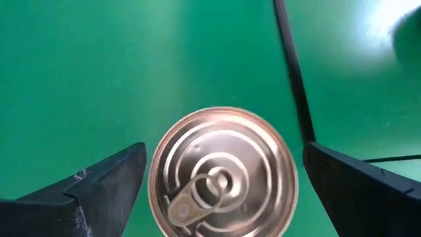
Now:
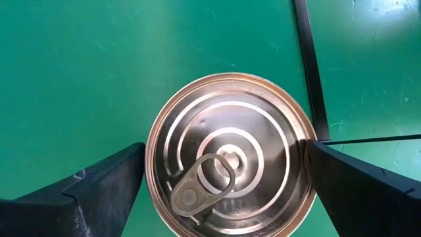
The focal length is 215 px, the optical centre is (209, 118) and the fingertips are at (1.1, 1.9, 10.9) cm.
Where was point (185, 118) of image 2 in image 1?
[182, 144]
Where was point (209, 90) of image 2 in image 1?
[204, 121]
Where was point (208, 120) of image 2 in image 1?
[202, 145]
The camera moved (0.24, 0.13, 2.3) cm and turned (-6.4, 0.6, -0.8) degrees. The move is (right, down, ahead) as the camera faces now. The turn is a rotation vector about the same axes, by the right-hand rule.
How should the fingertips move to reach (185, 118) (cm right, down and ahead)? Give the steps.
Match in image 1: (182, 144)
Lens distortion: small
Without the rotation = (182, 144) rotated by (6.4, -0.6, 0.8) degrees = (180, 119)
Parallax in x = 180 - 185 = -5 px, too small to triangulate
Depth: about 10.8 cm
Right of the camera = (x - centre x) * depth / focal length = (185 - 209) * 10.8 / 215 = -1.2 cm
Down from the camera = (y - centre y) * depth / focal length = (118 - 118) * 10.8 / 215 = 0.0 cm
Offset = (right, down, depth) - fingertips = (-1.2, 0.0, 10.8) - (1.1, 1.9, 10.9) = (-2.3, -1.9, -0.1) cm
If I closed now, would that point be between the fingertips? maybe
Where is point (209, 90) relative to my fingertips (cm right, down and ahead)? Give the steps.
Match in image 1: (204, 121)
Lens distortion: small
Without the rotation = (204, 121) rotated by (6.4, -0.6, 0.8) degrees = (202, 97)
Parallax in x = 202 - 209 = -7 px, too small to triangulate
Depth: about 10.9 cm
Right of the camera = (x - centre x) * depth / focal length = (209 - 209) * 10.9 / 215 = 0.0 cm
Down from the camera = (y - centre y) * depth / focal length = (90 - 118) * 10.9 / 215 = -1.4 cm
Offset = (right, down, depth) - fingertips = (0.0, -1.4, 10.9) - (1.1, 1.9, 10.9) = (-1.1, -3.3, 0.0) cm
If I closed now, would that point be between the fingertips? no
